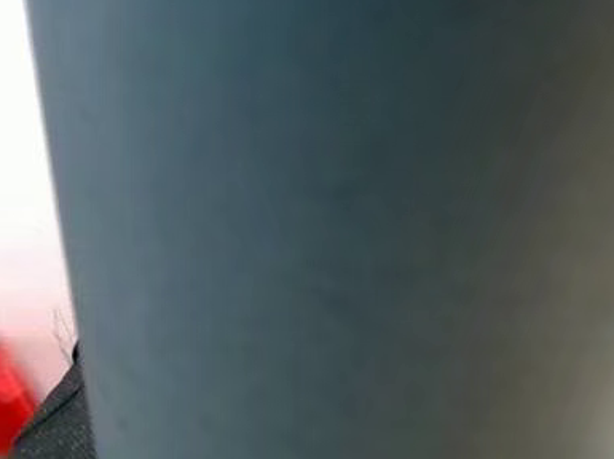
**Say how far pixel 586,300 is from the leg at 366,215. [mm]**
18 millimeters.

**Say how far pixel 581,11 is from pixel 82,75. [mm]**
31 millimeters.

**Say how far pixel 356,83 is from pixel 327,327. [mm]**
18 millimeters.

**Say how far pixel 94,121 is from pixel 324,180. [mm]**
17 millimeters.

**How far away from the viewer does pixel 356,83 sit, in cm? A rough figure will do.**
4 centimeters.

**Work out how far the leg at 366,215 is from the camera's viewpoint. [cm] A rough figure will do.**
4 centimeters.

